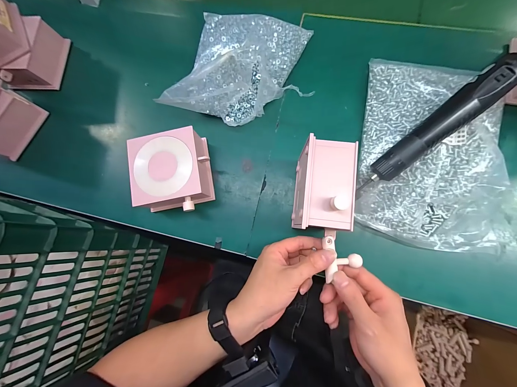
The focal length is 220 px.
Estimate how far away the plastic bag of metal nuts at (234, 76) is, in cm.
35.9
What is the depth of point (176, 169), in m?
0.32
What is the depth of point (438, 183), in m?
0.29
